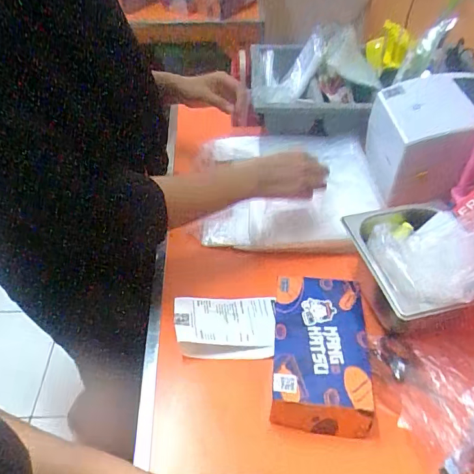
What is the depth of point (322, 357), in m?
0.522
